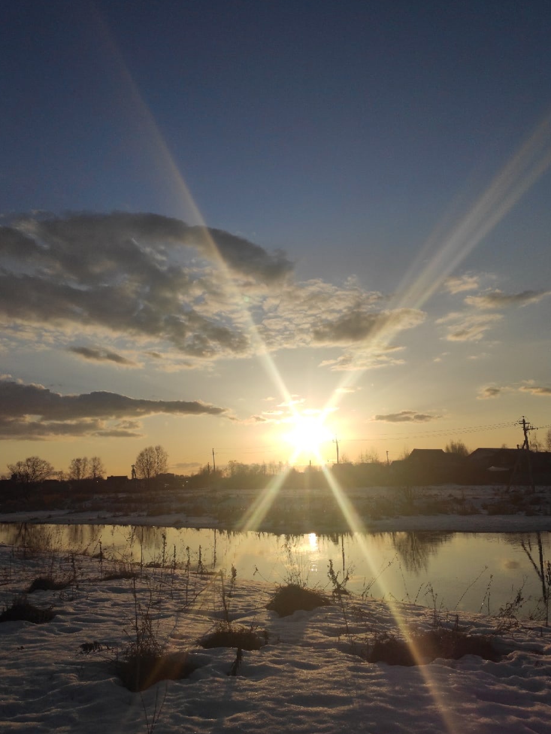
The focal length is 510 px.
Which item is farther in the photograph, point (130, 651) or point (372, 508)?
point (372, 508)

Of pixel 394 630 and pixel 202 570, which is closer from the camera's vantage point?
pixel 394 630

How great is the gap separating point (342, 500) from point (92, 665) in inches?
1784

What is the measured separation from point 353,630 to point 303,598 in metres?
2.17

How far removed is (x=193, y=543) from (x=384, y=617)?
1788 centimetres

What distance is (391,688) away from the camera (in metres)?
5.42

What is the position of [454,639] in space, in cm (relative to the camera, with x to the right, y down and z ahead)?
(254, 387, 718)

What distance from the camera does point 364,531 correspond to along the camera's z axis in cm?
2909

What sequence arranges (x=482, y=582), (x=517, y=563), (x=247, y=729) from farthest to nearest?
(x=517, y=563), (x=482, y=582), (x=247, y=729)

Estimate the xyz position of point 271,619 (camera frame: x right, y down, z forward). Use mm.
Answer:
(-67, 4374, 8779)

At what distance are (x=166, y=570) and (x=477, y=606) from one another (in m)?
8.16

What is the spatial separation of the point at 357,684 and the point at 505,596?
26.3 ft

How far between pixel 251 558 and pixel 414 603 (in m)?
10.0

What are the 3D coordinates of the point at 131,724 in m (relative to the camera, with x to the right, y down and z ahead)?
(-1.30, 3.23, 4.58)

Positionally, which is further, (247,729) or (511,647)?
(511,647)

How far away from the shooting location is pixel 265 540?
26.7m

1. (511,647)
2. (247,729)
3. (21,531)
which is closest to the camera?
(247,729)

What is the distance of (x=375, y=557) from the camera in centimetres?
1923

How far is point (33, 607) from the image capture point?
332 inches

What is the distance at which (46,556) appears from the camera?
55.3 ft

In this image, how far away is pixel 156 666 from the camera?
5868 millimetres

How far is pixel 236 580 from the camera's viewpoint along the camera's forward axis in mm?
13725

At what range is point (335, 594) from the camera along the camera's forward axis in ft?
36.4
